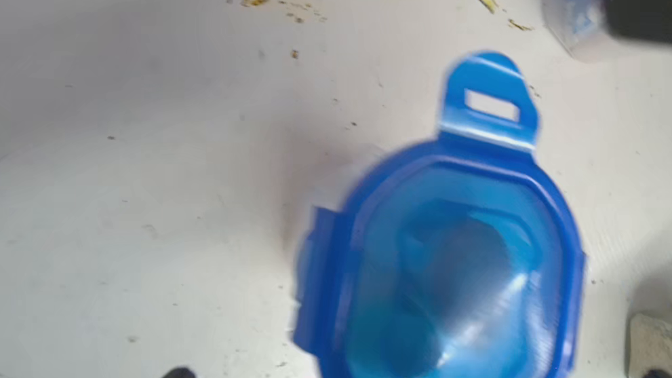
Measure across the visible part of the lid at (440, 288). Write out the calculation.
Real span ≈ 8.9 cm
Edge pixels: (294, 339), (579, 241)
Apparent span = √((579 - 294)² + (339 - 241)²) = 301 px
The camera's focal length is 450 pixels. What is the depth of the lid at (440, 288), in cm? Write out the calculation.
Depth = focal length × real span / apparent span = 450 × 8.9 / 301 = 13.3 cm
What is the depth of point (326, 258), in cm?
12.7
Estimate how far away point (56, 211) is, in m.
0.22
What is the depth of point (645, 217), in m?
0.35
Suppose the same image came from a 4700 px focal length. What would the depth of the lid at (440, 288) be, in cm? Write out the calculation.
Depth = focal length × real span / apparent span = 4700 × 8.9 / 301 = 139.0 cm
